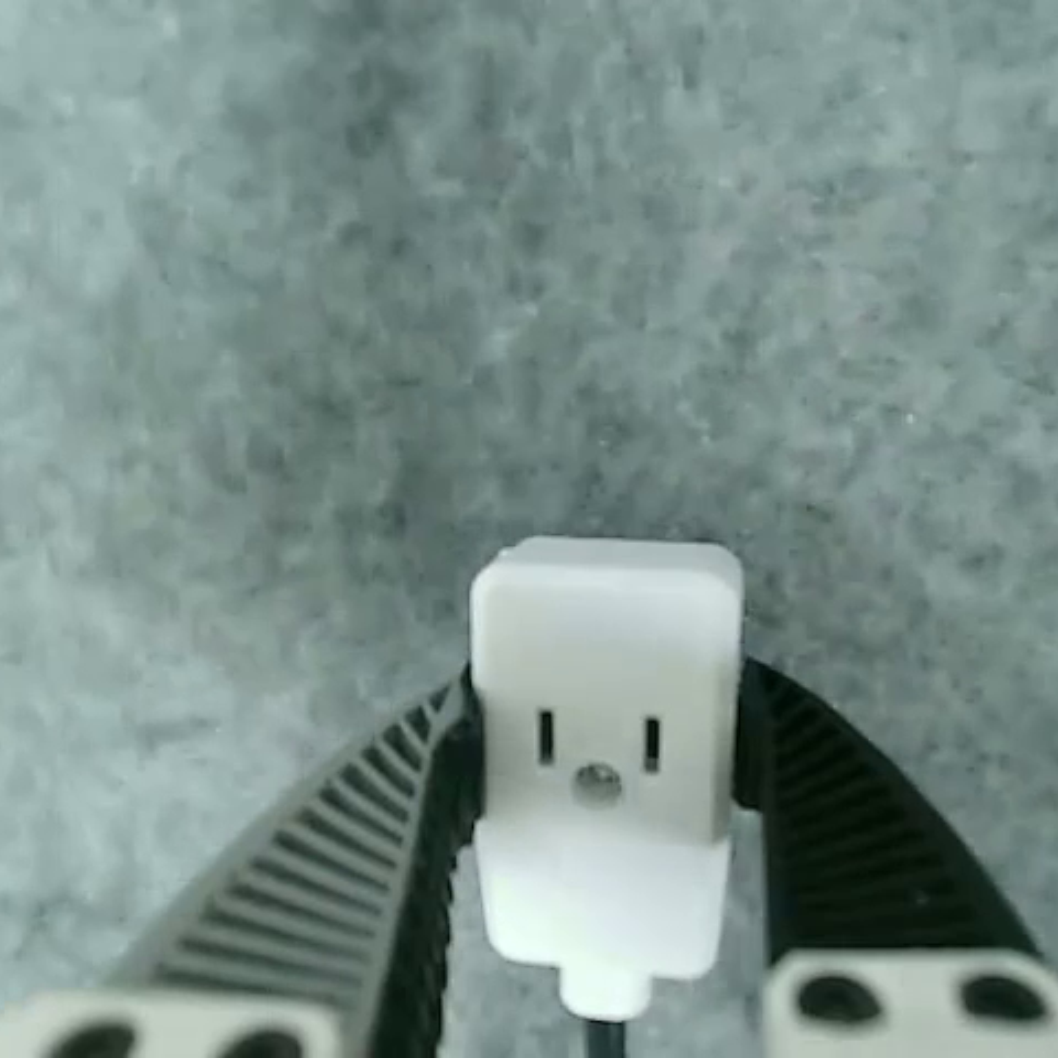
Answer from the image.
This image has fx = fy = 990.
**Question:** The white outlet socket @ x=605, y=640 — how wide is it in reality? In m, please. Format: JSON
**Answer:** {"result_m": 0.030}

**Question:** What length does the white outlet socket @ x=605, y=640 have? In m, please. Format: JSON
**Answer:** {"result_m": 0.060}

